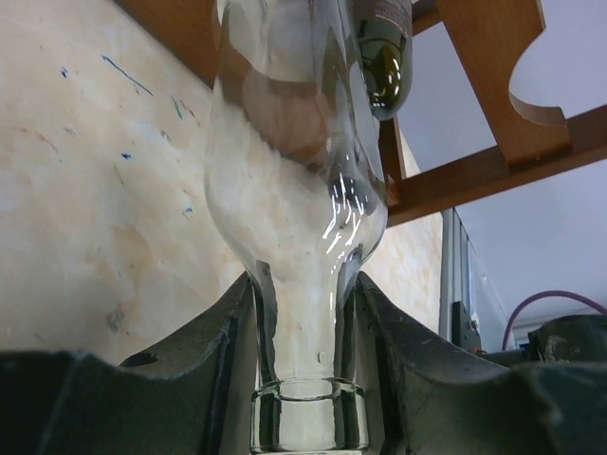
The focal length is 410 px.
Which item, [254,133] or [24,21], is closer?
[254,133]

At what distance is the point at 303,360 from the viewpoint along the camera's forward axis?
0.10m

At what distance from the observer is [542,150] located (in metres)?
0.25

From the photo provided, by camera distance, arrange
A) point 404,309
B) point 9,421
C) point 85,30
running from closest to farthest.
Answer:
point 9,421 < point 85,30 < point 404,309

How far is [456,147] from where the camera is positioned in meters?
0.61

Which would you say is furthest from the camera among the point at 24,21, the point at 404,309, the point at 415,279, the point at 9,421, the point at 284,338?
the point at 415,279

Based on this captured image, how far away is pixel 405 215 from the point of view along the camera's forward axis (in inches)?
11.84

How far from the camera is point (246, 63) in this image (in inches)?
4.86

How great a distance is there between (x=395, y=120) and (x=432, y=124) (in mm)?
284

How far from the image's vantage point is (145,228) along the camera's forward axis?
0.16 m

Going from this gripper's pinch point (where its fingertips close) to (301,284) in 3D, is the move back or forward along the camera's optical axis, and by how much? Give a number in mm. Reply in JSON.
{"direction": "back", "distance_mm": 37}

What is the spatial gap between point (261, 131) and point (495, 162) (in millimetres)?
207

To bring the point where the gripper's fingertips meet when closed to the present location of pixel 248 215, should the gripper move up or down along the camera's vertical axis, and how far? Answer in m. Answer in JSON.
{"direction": "up", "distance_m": 0.023}

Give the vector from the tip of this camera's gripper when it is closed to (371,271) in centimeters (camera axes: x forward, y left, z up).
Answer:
(17.1, -5.2, -1.5)

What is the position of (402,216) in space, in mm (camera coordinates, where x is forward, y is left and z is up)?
(302, -73, 8)

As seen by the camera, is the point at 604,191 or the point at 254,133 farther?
the point at 604,191

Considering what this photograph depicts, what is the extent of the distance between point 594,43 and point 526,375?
0.62 metres

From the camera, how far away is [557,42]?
0.51m

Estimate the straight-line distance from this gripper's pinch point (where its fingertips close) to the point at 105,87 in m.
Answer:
0.11

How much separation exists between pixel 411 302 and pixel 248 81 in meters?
0.30

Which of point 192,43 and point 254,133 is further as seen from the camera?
point 192,43

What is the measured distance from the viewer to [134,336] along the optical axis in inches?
5.55

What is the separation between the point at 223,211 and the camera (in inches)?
4.75

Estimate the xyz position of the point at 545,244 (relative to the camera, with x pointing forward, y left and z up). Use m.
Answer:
(0.662, -0.396, -0.027)

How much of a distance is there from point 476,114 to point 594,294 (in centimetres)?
39.1

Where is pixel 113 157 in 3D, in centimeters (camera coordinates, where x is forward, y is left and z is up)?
(15.5, 7.2, 2.6)

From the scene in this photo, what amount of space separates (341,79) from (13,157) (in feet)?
0.34
